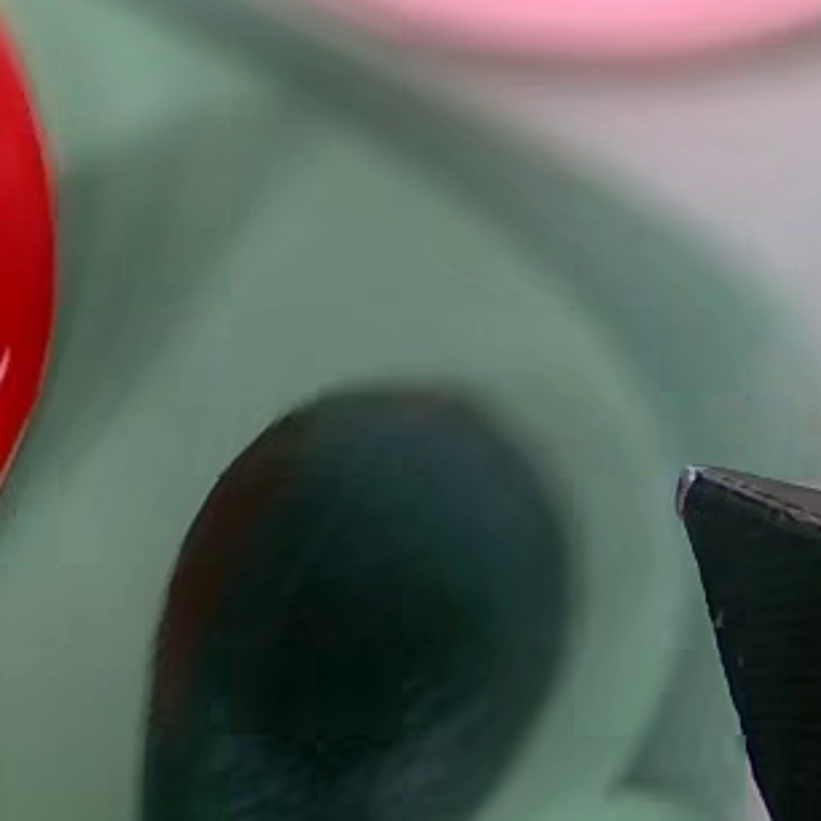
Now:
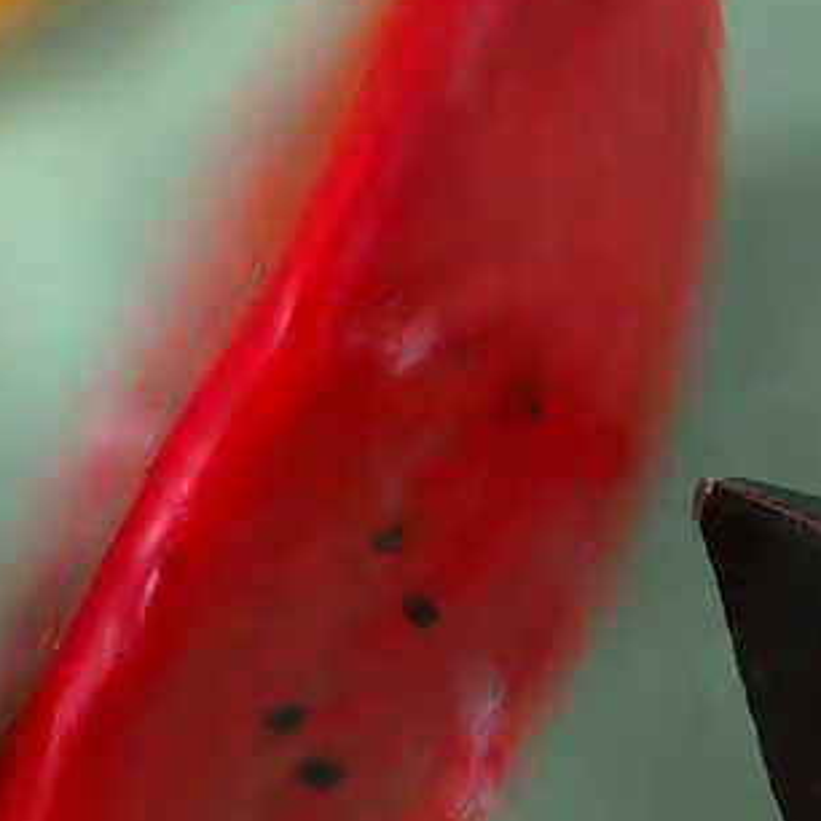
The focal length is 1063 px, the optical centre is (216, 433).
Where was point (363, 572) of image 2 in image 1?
out of view
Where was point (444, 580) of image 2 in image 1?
out of view
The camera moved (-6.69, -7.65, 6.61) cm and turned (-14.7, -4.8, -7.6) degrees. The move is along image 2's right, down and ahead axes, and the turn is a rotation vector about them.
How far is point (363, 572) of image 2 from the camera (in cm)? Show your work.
Match in image 1: out of view, so can't triangulate
Depth by eye ≈ 8.0 cm
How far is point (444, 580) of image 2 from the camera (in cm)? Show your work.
Match in image 1: out of view, so can't triangulate
Depth by eye ≈ 8.6 cm
